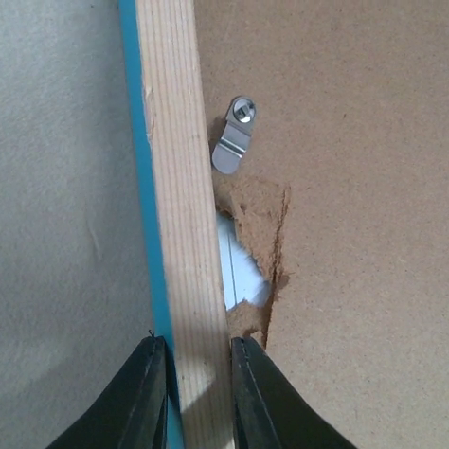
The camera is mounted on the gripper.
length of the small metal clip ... 2.4 cm
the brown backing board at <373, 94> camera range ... 12.9 cm
